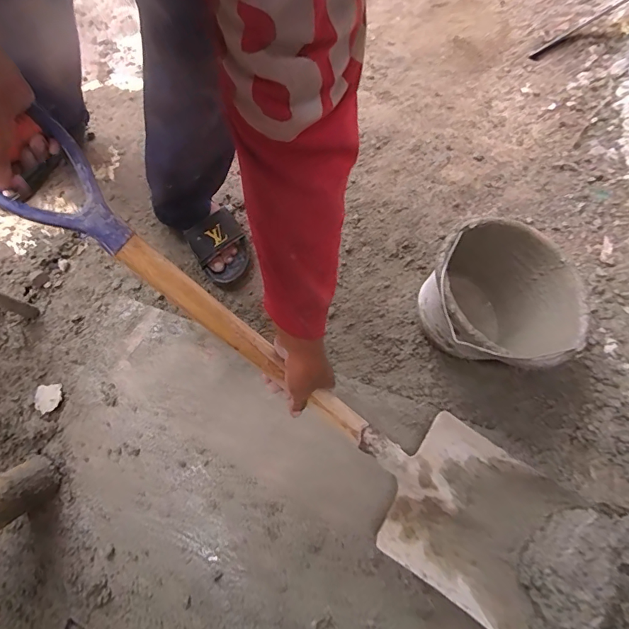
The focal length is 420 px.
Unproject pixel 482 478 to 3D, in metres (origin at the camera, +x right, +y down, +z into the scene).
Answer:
(0.251, 0.249, 0.747)

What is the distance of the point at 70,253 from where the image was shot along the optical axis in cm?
80.0

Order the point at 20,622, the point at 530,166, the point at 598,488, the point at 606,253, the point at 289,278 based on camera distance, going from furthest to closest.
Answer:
1. the point at 530,166
2. the point at 606,253
3. the point at 598,488
4. the point at 20,622
5. the point at 289,278

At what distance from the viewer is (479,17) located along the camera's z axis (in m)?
1.160

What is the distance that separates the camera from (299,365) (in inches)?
19.89

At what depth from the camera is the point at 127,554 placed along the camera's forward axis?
2.124 ft

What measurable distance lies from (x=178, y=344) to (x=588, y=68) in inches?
43.36

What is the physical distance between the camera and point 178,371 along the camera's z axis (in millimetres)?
746

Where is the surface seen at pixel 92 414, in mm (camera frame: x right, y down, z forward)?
(-391, 169, 703)

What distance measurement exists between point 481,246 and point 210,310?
549mm

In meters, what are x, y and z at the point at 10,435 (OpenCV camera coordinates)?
(-0.532, 0.207, 0.682)

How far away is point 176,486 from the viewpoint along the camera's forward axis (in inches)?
26.94

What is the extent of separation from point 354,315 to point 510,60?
79.2cm

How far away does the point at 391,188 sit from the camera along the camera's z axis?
2.990ft

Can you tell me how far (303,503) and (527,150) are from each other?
0.851 meters

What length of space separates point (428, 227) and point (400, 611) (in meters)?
0.650

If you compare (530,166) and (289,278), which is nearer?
(289,278)

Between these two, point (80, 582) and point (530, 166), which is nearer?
point (80, 582)

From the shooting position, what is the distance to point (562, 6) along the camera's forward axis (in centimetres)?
112.4

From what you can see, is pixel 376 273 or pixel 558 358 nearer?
pixel 558 358

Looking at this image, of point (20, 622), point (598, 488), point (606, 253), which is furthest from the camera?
point (606, 253)

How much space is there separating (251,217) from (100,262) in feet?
1.936

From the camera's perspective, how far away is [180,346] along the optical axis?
0.758 meters
